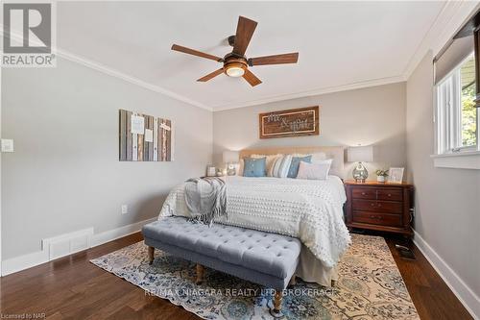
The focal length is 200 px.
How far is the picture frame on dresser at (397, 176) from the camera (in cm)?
309.0
